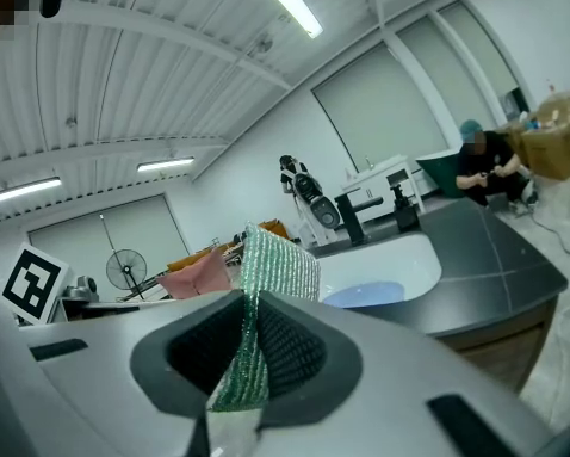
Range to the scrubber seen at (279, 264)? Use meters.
About 0.13 metres.
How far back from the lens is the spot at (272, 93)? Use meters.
About 2.81 metres.
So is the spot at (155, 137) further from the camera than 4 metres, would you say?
No.
